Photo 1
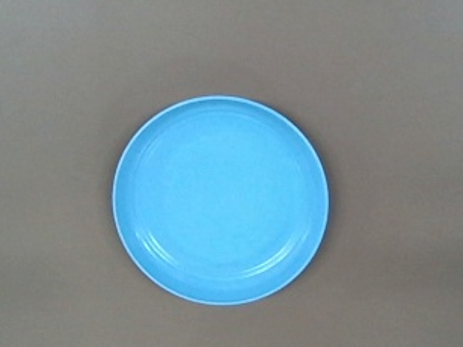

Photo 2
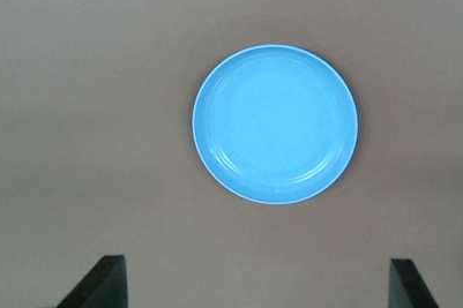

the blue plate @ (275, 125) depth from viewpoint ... 55.6 centimeters
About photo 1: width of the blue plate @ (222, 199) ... 20.2 centimeters
